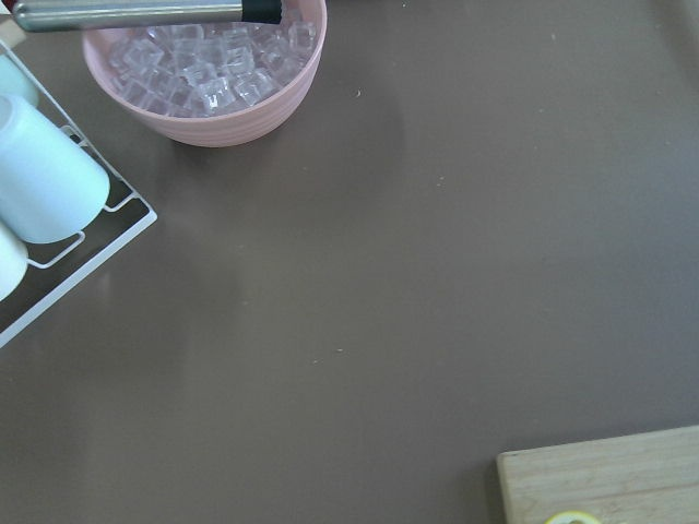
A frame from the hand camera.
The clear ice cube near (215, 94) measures 0.024 m across.
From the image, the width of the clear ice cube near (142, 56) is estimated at 0.030 m.
